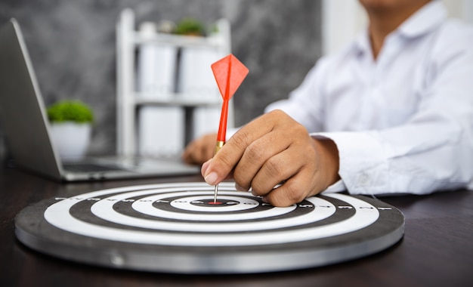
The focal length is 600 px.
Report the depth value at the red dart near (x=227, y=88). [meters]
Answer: I'd estimate 0.619 meters.
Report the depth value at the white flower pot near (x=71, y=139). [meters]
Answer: I'd estimate 1.203 meters.
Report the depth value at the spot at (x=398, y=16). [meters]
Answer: I'd estimate 1.147 meters.
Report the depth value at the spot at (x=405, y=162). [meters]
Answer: I'd estimate 0.756 meters.
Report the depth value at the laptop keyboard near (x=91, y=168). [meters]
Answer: I'd estimate 0.963 meters.
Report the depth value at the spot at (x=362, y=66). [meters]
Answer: I'd estimate 1.252 meters.
